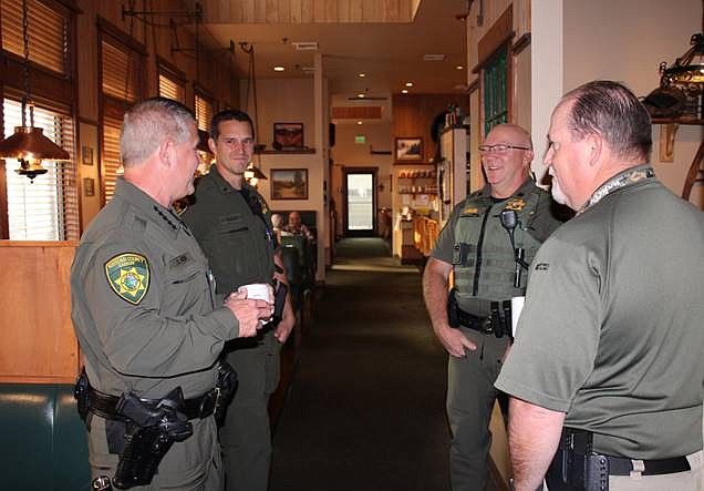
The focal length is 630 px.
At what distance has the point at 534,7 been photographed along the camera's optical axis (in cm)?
314

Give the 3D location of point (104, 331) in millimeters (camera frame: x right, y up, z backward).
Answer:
(-684, -239, -1733)

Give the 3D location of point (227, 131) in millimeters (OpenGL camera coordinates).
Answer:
(-579, 531, -2918)

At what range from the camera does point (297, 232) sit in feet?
34.1

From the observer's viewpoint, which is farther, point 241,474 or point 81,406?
point 241,474

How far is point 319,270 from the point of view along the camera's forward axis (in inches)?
447

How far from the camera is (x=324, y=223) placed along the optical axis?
12031 mm

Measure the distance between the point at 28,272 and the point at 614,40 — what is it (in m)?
3.14

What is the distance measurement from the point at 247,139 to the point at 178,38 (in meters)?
6.18

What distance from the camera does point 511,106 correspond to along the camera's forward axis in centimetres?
358

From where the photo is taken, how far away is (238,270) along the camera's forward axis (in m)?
2.81

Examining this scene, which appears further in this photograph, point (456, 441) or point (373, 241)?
point (373, 241)

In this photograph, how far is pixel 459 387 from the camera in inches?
115

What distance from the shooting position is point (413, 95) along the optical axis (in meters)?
14.8

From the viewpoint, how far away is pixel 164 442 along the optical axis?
5.95 feet

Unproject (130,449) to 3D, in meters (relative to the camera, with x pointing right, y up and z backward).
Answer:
(-0.63, -0.58, -1.78)

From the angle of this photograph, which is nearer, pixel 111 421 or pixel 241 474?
pixel 111 421

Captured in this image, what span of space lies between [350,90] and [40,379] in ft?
41.4

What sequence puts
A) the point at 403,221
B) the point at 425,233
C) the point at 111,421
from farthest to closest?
the point at 403,221, the point at 425,233, the point at 111,421

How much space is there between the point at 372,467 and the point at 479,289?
145 centimetres

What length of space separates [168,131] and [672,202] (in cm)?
140

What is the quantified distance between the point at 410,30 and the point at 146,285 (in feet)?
26.0

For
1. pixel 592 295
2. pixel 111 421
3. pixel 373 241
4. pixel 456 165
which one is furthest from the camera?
pixel 373 241
